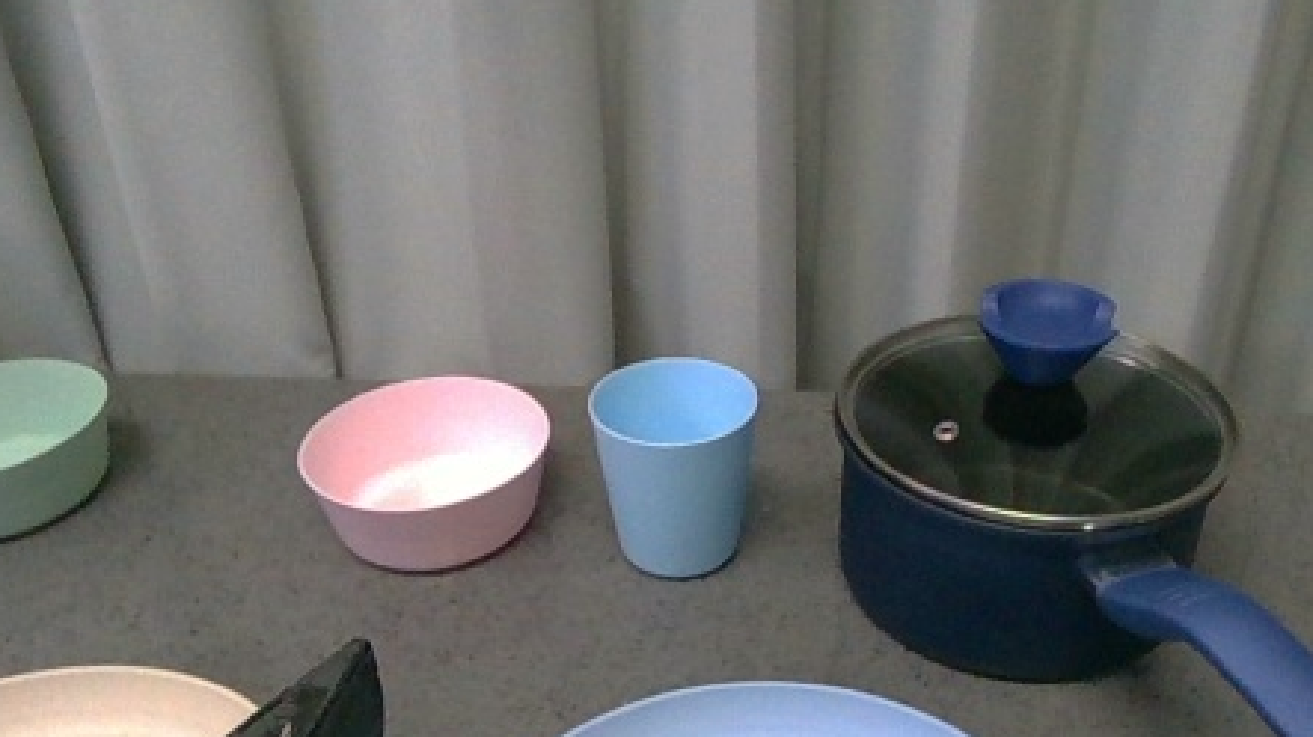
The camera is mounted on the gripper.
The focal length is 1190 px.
Q: Hey, quick question: would the pink bowl near (420, 468) be narrow enough for the gripper if the fingers open to 0.22 m? Yes or no?
A: yes
Q: Given a 0.08 m finger opening, is the blue cup too wide? Yes or no?
A: no
Q: In relation to the blue cup, is the pink bowl near (420, 468) right or left in the image?
A: left
